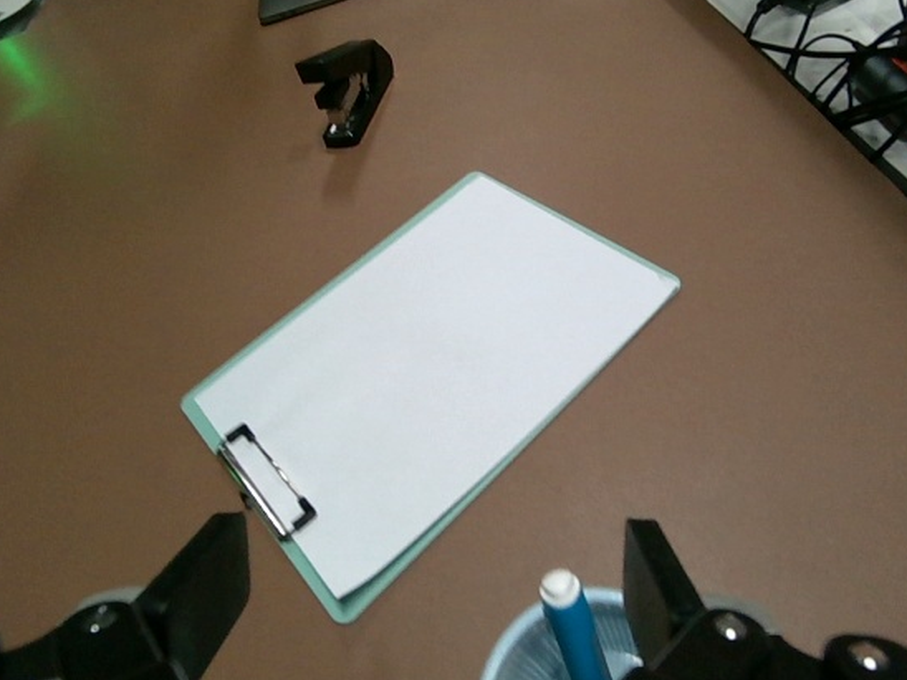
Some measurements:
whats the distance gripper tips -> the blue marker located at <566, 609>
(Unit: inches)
4
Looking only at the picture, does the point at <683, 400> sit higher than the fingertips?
yes
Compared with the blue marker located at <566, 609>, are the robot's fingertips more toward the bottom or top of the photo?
top
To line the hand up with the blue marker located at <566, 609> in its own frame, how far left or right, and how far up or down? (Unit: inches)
right by 2; down by 2
